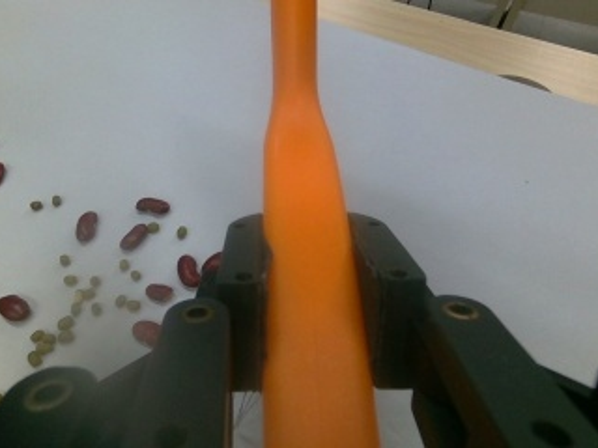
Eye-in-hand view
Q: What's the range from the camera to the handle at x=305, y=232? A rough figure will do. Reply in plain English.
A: Looking through the camera, the handle at x=305, y=232 is about 8 cm away.
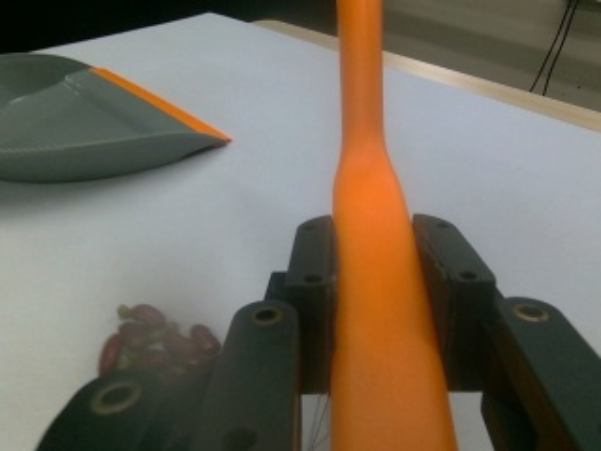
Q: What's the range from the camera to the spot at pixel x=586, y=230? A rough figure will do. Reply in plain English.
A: Looking through the camera, the spot at pixel x=586, y=230 is about 21 cm away.
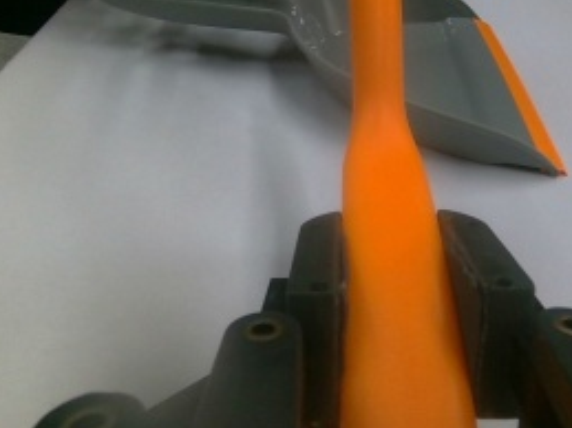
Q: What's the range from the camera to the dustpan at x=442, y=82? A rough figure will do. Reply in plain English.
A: Looking through the camera, the dustpan at x=442, y=82 is about 29 cm away.
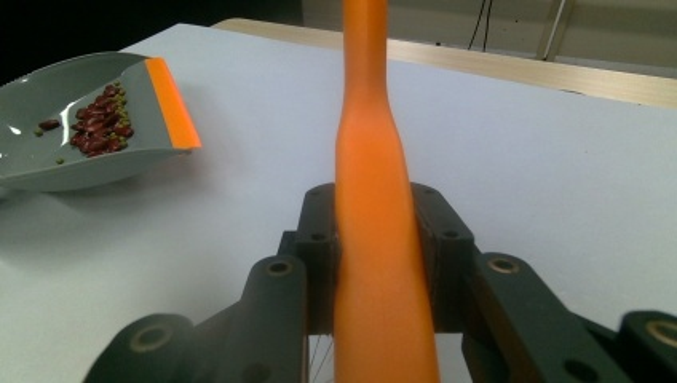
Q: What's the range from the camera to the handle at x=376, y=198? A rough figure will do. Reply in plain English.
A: Looking through the camera, the handle at x=376, y=198 is about 10 cm away.
